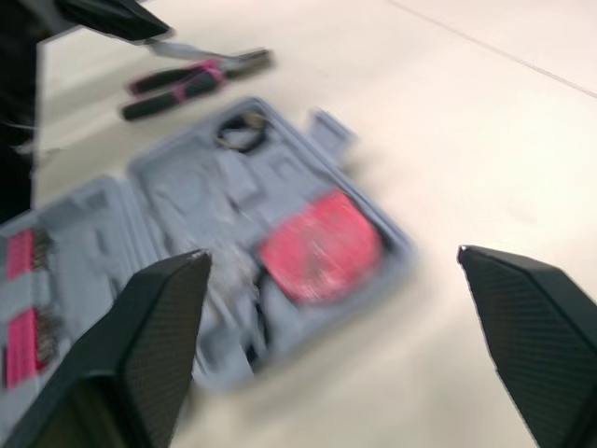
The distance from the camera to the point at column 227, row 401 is 16.9 cm.
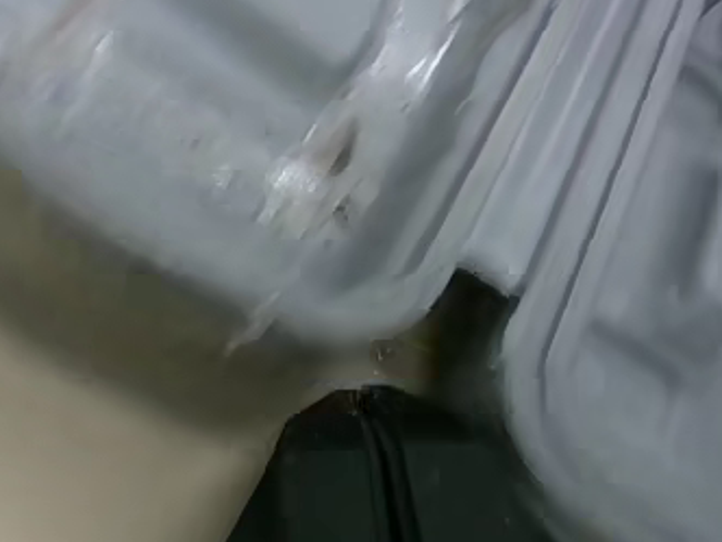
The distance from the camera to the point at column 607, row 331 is 10.9 cm.
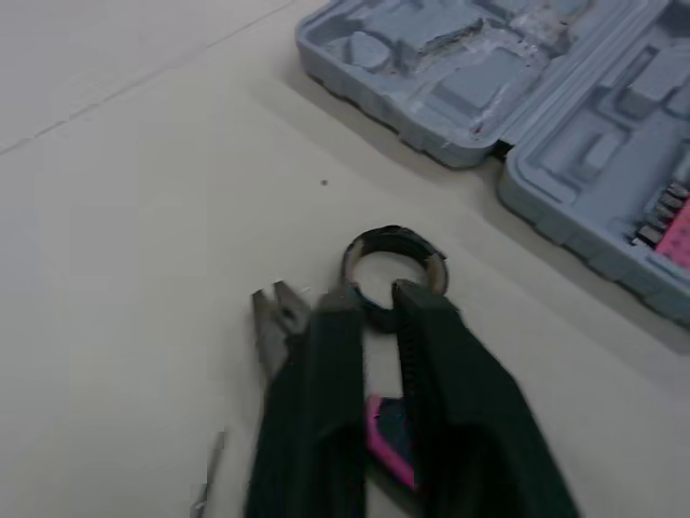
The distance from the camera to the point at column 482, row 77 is 23.4 cm.
